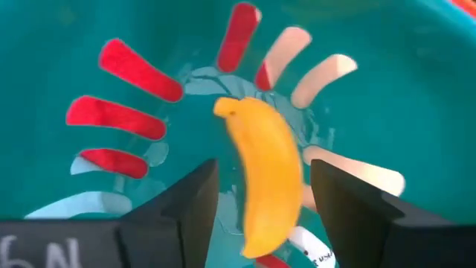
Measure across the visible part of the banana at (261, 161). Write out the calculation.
Physical size ≈ 8.5 cm
Endpoints: (249, 98), (279, 246)
Size in the image = √((279 − 249)² + (246 − 98)²) = 151 px
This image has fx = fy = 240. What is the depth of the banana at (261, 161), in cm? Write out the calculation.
Depth = focal length × physical size ÷ size in the image = 240 × 8.5 ÷ 151 = 13.5 cm
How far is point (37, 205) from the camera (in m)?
0.142
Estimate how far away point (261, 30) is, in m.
0.123
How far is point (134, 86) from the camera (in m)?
0.142
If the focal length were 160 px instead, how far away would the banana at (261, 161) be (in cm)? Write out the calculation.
Depth = focal length × physical size ÷ size in the image = 160 × 8.5 ÷ 151 = 9.0 cm
